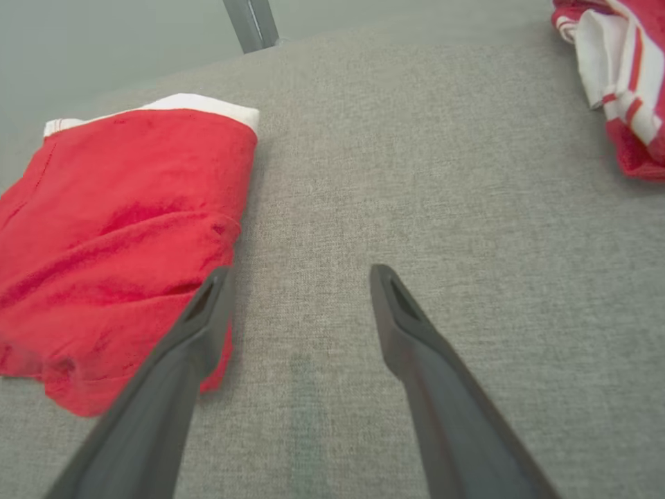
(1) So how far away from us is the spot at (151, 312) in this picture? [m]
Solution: 0.126 m
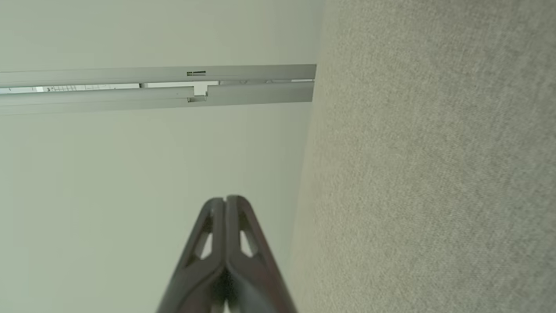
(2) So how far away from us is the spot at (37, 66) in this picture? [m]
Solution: 0.589 m
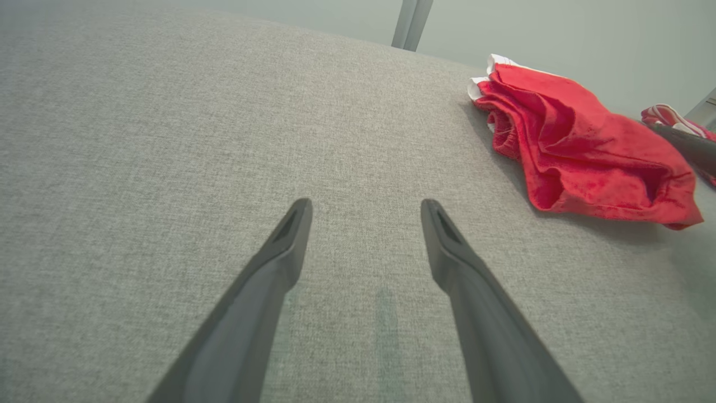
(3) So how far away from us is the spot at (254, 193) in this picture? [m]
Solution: 0.150 m
